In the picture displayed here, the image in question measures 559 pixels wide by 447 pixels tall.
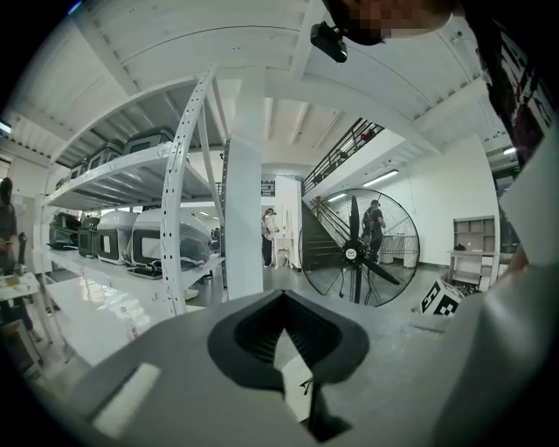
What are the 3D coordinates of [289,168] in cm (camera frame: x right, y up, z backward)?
(40.5, 256.1, -570.1)

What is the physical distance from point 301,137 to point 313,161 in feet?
3.69

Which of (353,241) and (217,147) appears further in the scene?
(217,147)

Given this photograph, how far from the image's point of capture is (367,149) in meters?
2.16

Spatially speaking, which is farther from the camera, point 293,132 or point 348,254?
point 293,132

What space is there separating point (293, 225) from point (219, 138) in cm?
246.8

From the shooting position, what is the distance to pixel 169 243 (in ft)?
0.92

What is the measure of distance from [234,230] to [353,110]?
70.89 inches

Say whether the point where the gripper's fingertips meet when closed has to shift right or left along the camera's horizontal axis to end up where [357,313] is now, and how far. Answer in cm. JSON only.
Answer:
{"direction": "right", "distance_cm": 3.3}

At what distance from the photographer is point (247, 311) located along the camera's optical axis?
0.220 feet

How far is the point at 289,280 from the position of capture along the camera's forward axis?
243.2cm

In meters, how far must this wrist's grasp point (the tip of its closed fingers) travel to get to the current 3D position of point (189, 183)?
0.70

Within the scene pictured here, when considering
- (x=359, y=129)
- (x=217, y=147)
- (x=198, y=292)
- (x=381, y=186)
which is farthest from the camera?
(x=381, y=186)

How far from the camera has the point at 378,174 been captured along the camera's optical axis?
289.0 centimetres

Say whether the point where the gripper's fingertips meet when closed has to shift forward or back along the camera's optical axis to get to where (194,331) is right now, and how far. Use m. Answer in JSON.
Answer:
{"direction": "back", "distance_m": 0.067}

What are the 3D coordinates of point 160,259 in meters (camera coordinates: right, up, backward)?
(-0.450, -0.133, -0.383)

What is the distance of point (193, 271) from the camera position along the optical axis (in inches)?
17.62

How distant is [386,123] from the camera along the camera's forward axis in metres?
1.22

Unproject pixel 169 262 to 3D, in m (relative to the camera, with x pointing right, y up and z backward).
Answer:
(-0.289, -0.099, -0.275)

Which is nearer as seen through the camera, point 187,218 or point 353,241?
point 187,218

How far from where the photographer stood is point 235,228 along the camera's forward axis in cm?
73.6

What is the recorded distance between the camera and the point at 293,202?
3054 mm

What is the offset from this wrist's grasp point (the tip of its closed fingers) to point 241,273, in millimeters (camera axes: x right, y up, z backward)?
(-236, -236, -617)

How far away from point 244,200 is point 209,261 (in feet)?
1.29

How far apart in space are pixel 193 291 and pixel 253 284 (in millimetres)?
1538

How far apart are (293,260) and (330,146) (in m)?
4.93

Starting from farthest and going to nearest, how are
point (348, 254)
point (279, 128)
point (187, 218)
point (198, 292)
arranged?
point (279, 128), point (198, 292), point (348, 254), point (187, 218)
